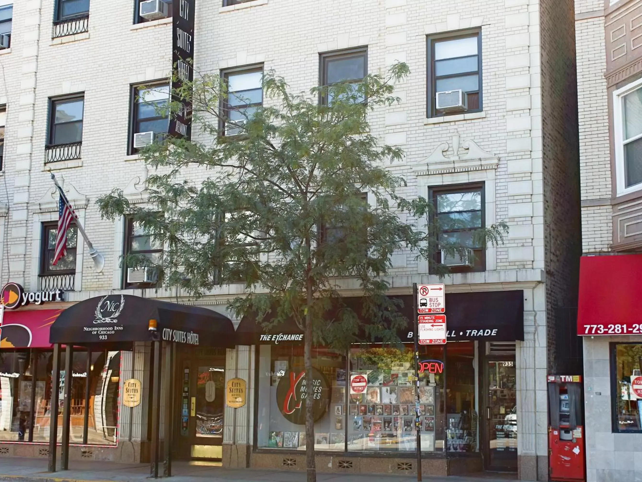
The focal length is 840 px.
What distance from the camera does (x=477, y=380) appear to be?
16.7 metres

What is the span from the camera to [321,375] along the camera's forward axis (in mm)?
17766

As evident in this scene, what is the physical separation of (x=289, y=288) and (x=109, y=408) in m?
7.63

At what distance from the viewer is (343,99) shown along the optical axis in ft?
51.0

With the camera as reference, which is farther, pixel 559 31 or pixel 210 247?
pixel 559 31

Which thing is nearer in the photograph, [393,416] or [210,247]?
[210,247]

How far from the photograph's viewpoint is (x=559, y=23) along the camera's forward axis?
60.2 feet

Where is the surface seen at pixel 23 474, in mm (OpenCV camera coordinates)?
(-5925, 4660, 16620)

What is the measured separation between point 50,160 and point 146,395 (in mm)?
6772

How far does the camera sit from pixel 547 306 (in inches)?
633

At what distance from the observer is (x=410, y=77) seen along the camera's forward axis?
58.7ft

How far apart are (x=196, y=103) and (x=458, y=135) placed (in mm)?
5323

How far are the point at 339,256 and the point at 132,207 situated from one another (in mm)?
6723

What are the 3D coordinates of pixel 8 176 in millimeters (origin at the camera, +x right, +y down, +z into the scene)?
(-8282, -1708, 22100)

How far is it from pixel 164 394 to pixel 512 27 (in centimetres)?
1132

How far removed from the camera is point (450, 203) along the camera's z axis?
17.2m

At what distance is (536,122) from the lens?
1655 cm

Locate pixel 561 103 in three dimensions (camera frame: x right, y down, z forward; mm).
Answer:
(5162, -2952, 17952)

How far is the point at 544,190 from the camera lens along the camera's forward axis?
16.4 meters

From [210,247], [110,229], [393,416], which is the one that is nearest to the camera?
[210,247]

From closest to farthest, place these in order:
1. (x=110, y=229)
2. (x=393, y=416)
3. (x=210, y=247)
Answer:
(x=210, y=247)
(x=393, y=416)
(x=110, y=229)

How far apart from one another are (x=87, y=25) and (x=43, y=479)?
38.5 feet
